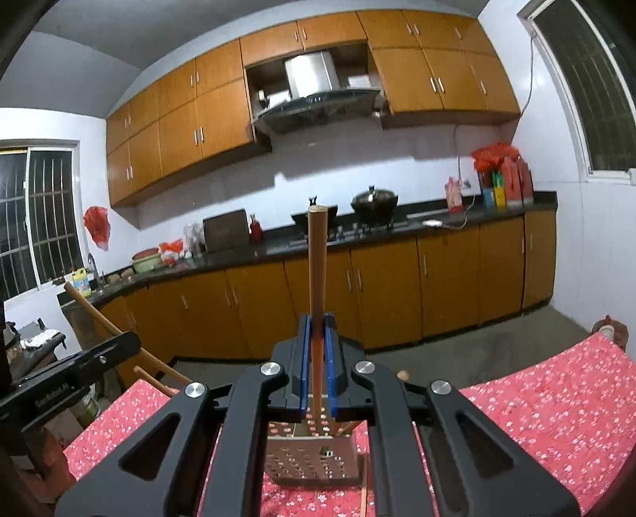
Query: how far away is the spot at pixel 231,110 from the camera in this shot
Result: 139.4 centimeters
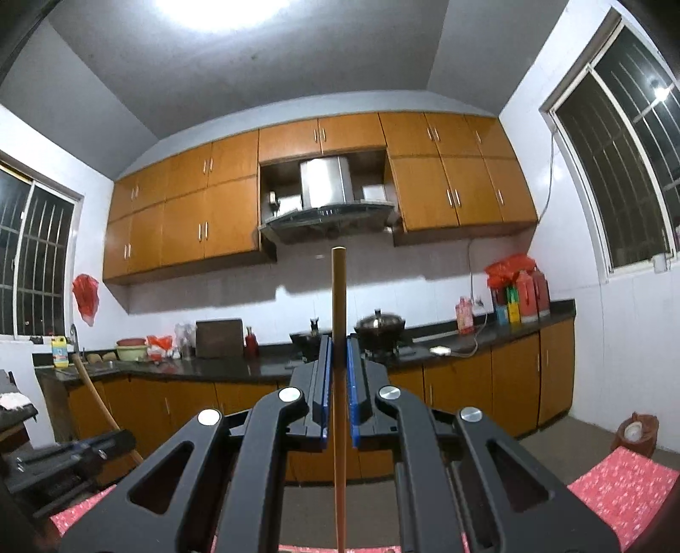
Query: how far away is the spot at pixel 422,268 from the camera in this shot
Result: 188.7 centimeters
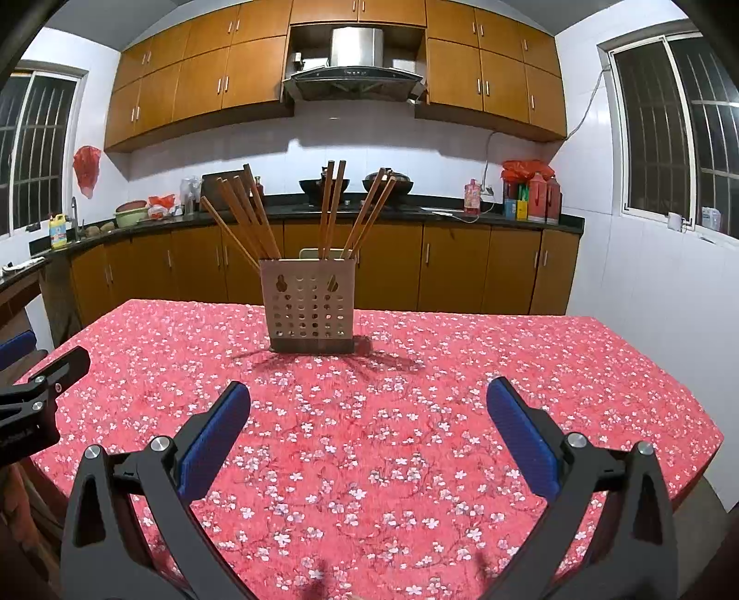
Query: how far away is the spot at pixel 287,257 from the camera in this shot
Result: 151.5 centimeters
